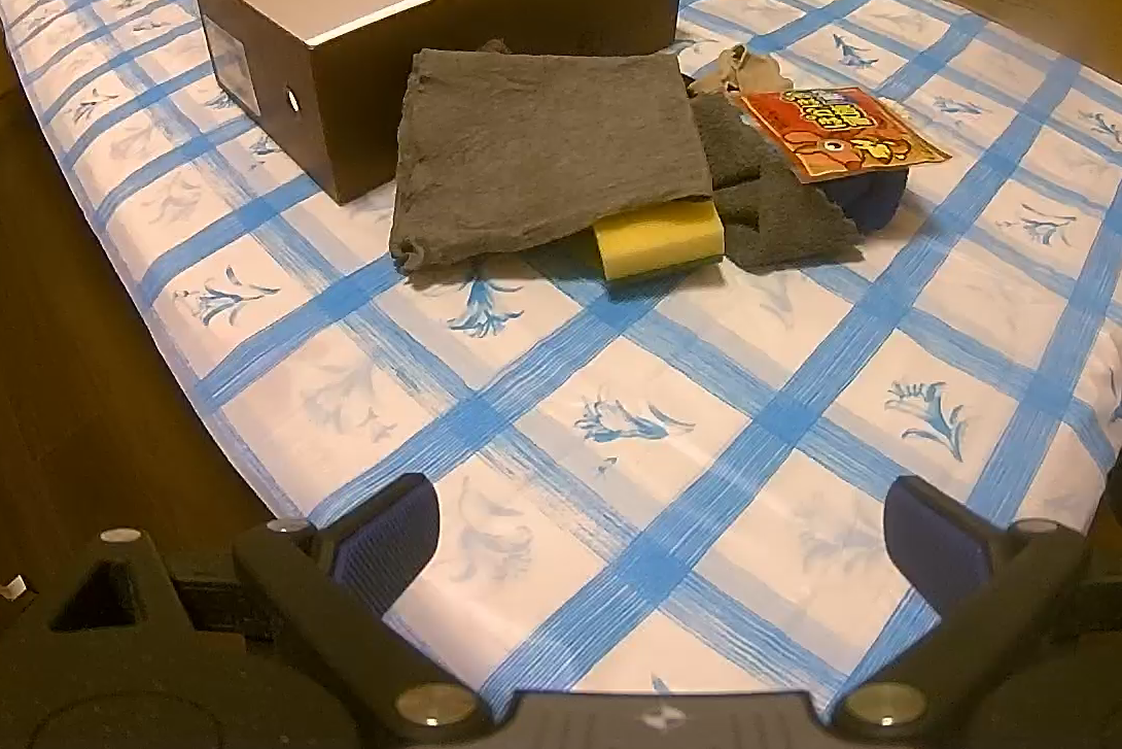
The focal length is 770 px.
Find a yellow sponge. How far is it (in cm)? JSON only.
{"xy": [665, 235], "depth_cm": 42.7}
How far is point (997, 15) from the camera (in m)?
0.783
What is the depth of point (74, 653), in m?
0.053
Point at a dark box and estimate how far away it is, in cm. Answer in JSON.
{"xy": [316, 11], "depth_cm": 61.9}
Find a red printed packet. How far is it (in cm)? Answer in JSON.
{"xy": [831, 133], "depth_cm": 48.9}
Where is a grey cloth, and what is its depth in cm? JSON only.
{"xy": [517, 151], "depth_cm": 45.4}
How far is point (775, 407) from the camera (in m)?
0.399
